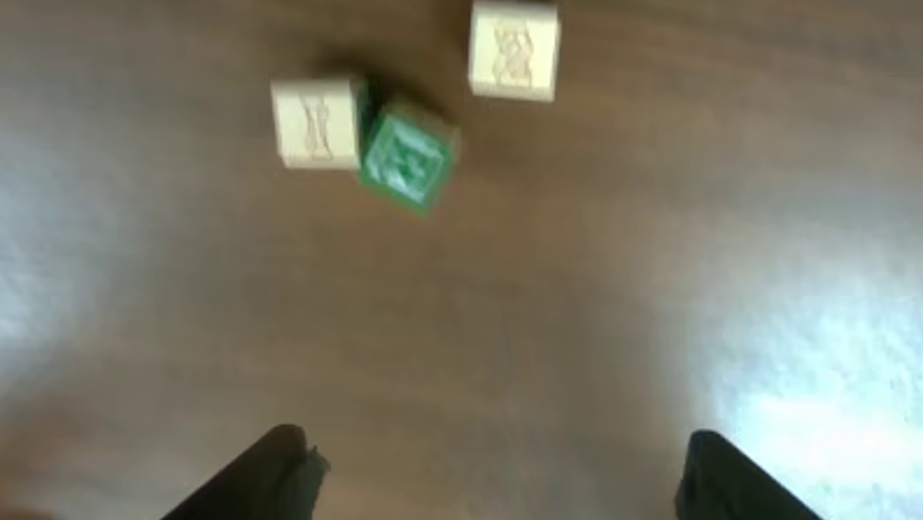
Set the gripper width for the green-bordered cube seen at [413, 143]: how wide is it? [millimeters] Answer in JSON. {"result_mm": 34}
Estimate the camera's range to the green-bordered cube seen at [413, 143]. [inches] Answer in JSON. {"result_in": 11.3}
